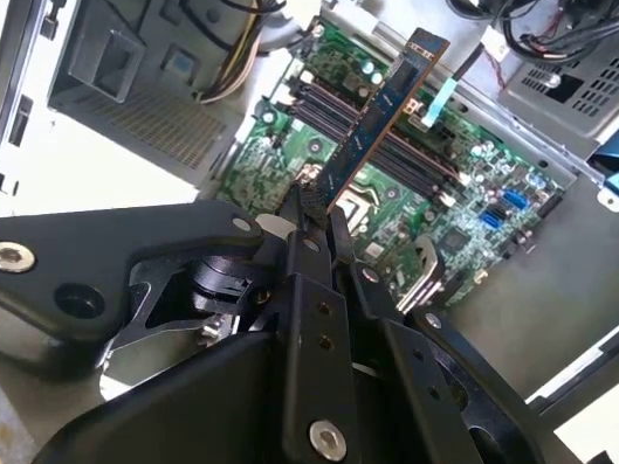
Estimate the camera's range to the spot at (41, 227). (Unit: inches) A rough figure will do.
3 inches
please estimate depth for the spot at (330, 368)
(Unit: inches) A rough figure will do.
3 inches
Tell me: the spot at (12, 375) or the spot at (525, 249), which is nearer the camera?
The spot at (12, 375)
